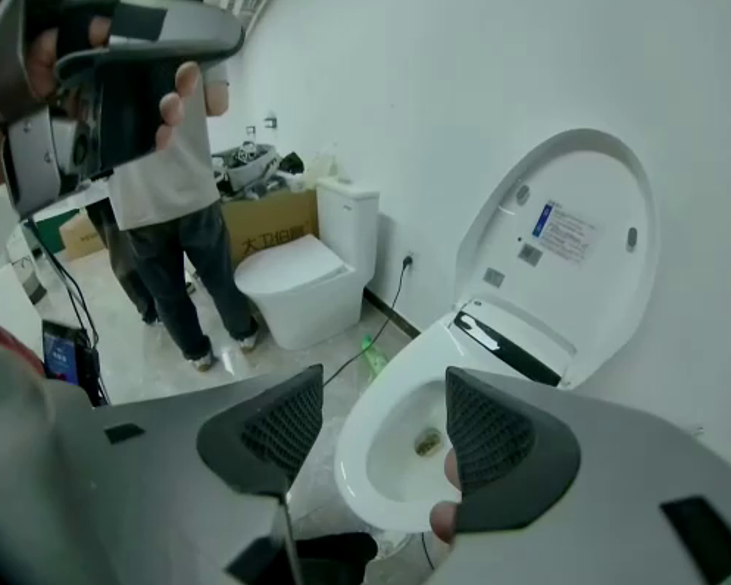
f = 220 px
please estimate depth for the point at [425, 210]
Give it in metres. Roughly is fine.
Estimated at 0.76m.
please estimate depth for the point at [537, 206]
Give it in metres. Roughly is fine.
Estimated at 0.39m.
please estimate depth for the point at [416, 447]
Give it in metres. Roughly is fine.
Estimated at 0.58m.
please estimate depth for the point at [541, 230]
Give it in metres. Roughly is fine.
Estimated at 0.40m.
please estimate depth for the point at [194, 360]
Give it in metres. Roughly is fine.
Estimated at 0.88m.
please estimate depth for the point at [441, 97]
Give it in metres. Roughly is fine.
Estimated at 0.51m.
